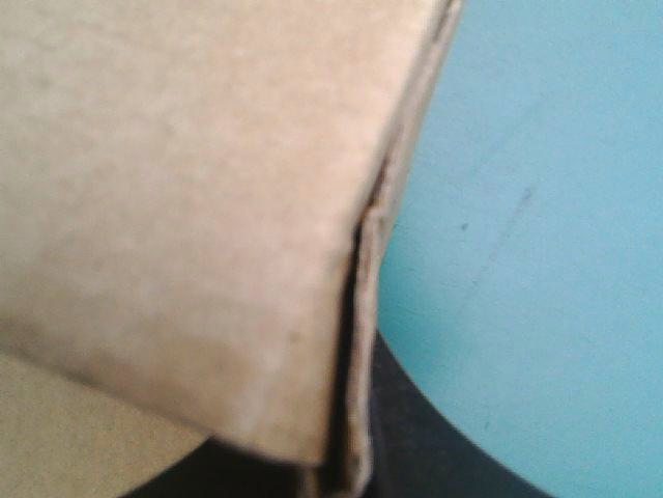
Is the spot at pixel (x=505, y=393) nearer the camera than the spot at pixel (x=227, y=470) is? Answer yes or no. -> no
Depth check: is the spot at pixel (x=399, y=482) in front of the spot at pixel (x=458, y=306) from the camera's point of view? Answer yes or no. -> yes
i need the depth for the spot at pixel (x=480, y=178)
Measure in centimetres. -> 28.7
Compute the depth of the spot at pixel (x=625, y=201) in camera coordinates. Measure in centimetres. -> 27.8
